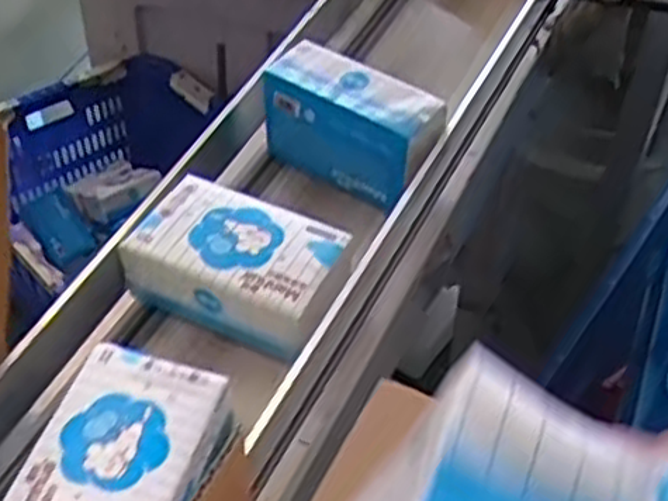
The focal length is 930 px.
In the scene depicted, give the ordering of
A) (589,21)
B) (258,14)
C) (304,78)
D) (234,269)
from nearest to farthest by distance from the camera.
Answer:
(234,269) → (304,78) → (589,21) → (258,14)

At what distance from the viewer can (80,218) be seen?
5.007 feet

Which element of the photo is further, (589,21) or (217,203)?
(589,21)

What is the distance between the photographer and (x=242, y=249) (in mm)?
625

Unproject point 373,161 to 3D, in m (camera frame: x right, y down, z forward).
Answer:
(0.029, -0.067, 0.694)

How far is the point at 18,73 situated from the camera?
1.96 metres

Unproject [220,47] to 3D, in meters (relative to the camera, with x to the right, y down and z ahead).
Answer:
(-0.178, -0.317, 1.451)

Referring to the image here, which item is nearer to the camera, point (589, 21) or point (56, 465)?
point (56, 465)

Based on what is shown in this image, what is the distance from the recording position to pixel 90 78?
60.27 inches

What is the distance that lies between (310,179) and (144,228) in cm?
15.6

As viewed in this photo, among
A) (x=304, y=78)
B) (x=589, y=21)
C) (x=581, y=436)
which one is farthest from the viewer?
(x=589, y=21)

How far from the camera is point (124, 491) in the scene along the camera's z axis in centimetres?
49.8

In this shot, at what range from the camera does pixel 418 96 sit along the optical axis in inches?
27.17

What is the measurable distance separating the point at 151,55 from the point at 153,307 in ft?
3.17

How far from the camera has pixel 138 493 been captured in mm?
498

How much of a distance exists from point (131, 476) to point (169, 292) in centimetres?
15.6

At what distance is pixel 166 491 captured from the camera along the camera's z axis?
1.647 ft

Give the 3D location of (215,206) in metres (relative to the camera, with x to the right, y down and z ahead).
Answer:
(-0.083, -0.031, 0.649)

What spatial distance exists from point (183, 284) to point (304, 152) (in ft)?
0.55

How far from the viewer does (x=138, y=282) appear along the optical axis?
0.64 metres

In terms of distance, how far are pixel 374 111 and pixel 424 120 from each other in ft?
0.12

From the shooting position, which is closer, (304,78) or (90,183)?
(304,78)

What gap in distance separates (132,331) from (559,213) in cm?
65.0
